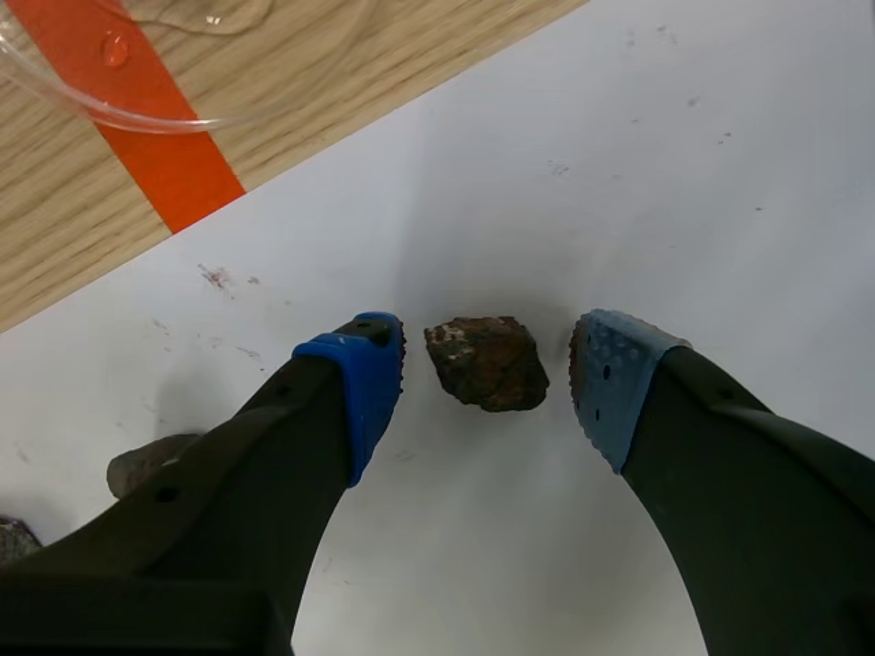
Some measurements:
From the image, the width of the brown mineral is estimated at two centimetres.
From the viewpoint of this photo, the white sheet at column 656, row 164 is ten centimetres away.
